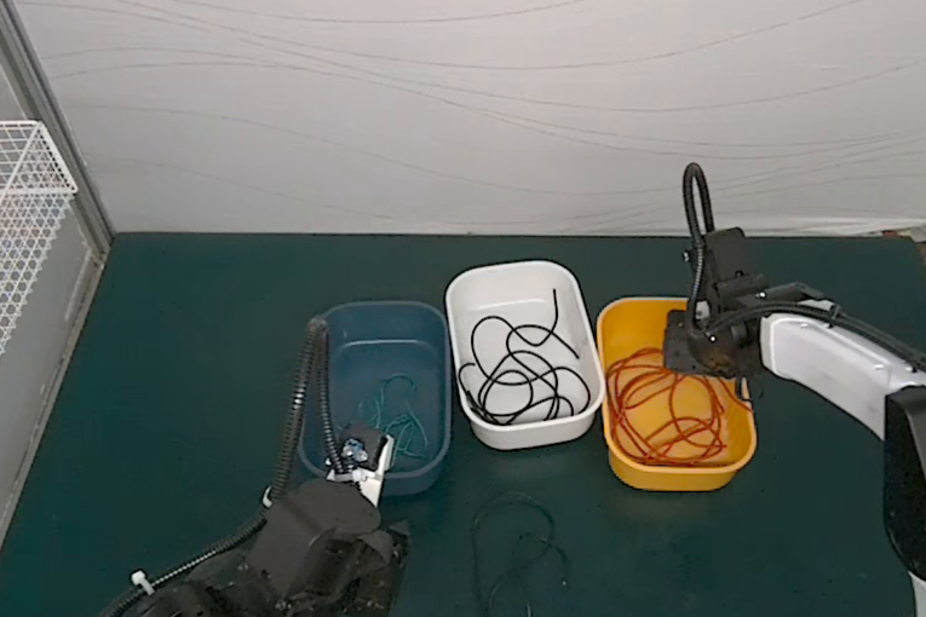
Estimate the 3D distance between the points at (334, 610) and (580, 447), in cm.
48.8
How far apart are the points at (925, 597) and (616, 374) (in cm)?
51.7
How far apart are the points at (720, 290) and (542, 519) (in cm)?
32.5
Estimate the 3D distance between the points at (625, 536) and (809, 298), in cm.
35.0
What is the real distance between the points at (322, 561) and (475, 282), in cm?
59.6
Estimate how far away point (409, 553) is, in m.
0.696
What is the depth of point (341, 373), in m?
1.083
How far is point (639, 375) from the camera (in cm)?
108.1
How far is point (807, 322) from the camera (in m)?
0.718
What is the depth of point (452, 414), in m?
0.975
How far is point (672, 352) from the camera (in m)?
0.951
